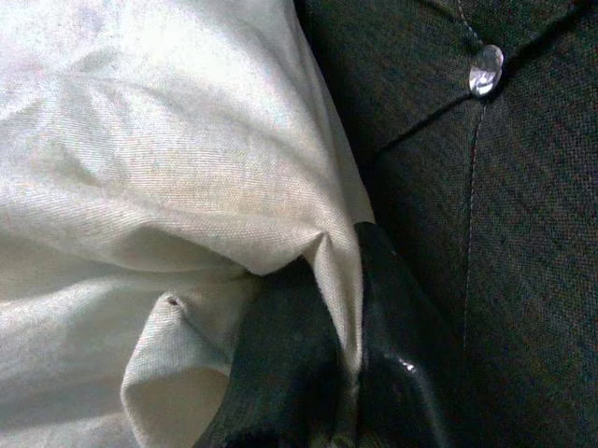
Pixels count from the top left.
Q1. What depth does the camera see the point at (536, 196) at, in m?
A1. about 0.128 metres

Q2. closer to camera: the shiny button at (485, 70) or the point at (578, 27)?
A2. the point at (578, 27)

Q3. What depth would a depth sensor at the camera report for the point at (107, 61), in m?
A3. about 0.108 metres

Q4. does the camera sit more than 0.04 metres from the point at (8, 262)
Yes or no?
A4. yes

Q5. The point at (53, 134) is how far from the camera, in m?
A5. about 0.076 metres

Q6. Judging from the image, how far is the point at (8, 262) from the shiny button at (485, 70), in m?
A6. about 0.157 metres

